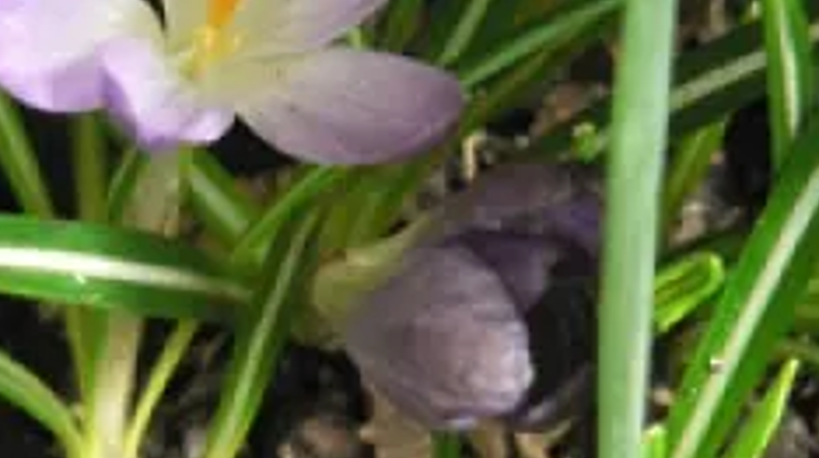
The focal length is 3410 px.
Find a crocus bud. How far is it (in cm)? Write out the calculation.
Position in the image: (488, 305)
Edges: (407, 414), (586, 176)
Apparent span = sqrt((586 - 407)^2 + (414 - 176)^2) = 298 px
Physical span ≈ 3.3 cm
Distance = focal length * physical span / apparent span = 3410 * 3.3 / 298 = 37.8 cm
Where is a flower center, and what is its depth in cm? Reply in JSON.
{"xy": [222, 8], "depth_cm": 39.0}
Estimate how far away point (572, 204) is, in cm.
38.6
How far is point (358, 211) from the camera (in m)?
0.425
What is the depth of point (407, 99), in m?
0.375
